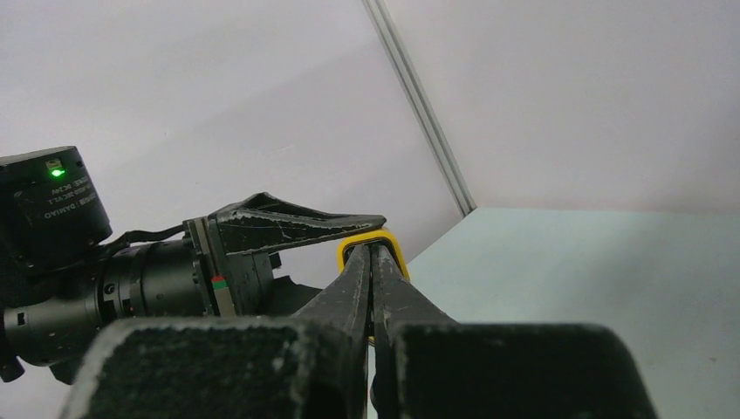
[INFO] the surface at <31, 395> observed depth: 56.8 centimeters
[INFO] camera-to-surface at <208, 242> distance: 18.1 centimeters
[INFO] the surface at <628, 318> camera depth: 41.7 centimeters
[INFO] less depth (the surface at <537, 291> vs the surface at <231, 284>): The surface at <231, 284>
